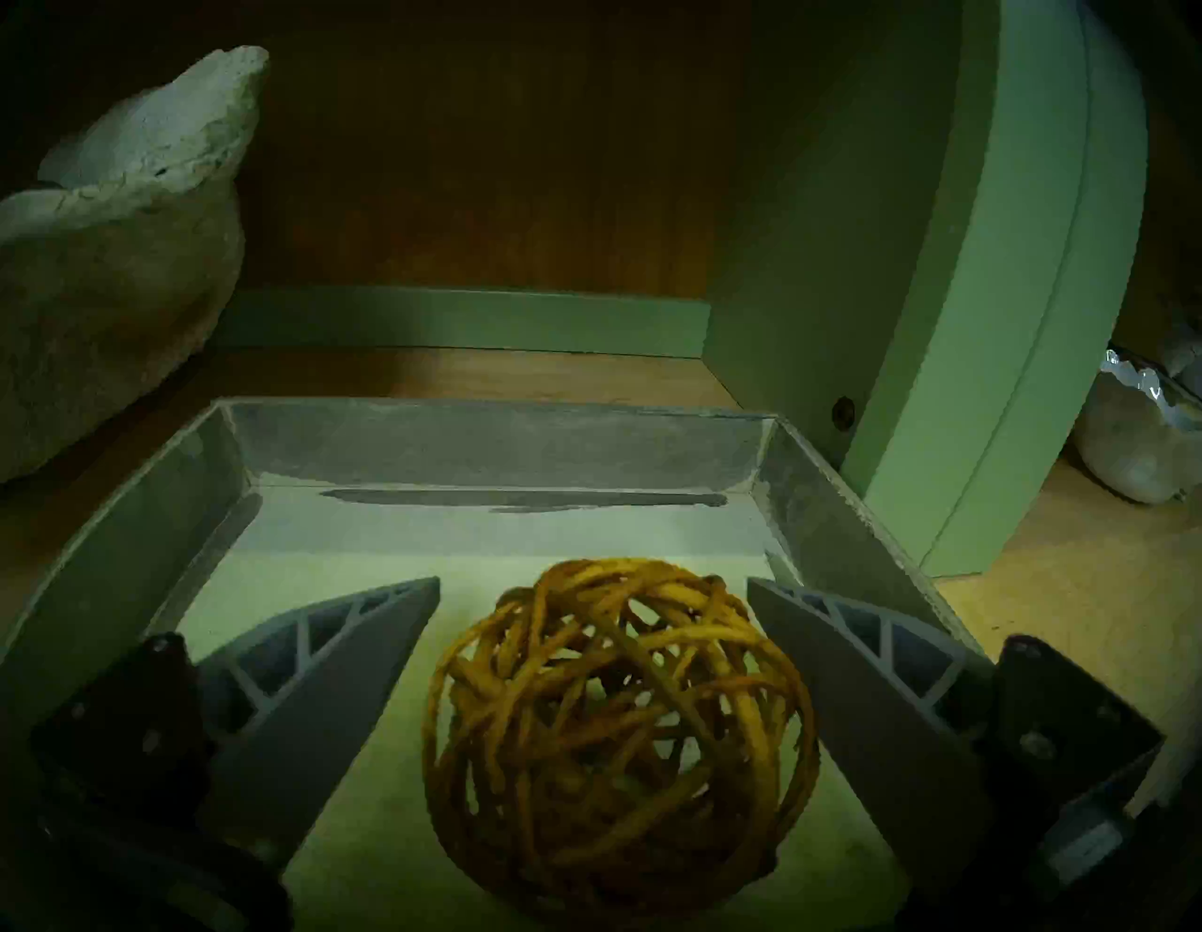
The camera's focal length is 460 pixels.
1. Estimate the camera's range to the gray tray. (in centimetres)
~19.7 cm
